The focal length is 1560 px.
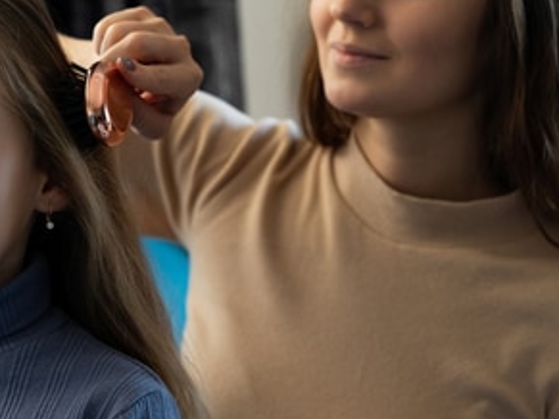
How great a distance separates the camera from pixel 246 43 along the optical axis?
10.1 feet

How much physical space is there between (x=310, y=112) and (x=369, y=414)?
340mm

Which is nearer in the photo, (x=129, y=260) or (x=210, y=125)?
(x=129, y=260)

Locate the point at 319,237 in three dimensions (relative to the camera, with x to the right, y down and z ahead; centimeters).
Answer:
(4, 3, 150)

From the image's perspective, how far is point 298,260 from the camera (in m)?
1.49

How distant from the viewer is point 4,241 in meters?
1.13

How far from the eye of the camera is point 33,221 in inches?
47.5

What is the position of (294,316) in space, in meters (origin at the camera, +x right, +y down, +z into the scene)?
(0.01, 0.10, 1.46)

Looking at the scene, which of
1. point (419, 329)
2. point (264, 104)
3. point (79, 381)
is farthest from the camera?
point (264, 104)

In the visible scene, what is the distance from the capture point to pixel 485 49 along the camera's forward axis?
1.41 m

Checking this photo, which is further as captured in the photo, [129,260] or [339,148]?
[339,148]

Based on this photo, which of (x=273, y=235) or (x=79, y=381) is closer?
(x=79, y=381)

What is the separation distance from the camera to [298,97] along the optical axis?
1.62 meters

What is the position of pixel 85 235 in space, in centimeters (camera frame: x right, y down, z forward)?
(-15, 2, 120)

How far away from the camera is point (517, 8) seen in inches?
54.1

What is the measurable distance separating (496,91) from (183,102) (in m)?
0.33

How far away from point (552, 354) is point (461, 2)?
0.32m

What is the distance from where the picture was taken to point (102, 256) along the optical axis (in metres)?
1.20

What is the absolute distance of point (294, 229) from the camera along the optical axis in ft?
4.98

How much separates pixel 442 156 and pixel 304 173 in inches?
6.4

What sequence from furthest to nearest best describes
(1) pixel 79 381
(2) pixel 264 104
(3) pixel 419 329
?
(2) pixel 264 104
(3) pixel 419 329
(1) pixel 79 381

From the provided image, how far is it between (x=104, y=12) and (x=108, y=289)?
1.39 m

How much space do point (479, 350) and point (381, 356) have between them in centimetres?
9
